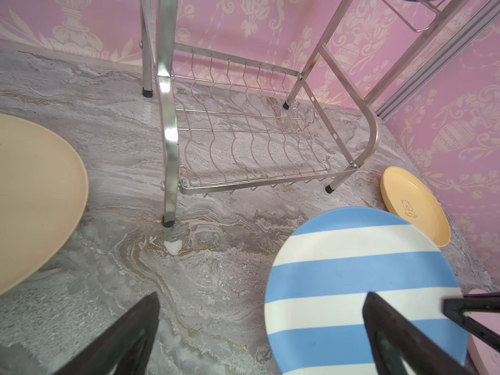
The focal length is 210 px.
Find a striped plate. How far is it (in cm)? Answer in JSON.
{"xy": [356, 252], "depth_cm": 23.4}
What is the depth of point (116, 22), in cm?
35.3
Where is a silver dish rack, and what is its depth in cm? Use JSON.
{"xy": [243, 121], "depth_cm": 43.9}
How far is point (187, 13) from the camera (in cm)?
37.1
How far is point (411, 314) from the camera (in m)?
0.221
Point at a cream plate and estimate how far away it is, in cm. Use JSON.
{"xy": [27, 180], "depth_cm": 22.9}
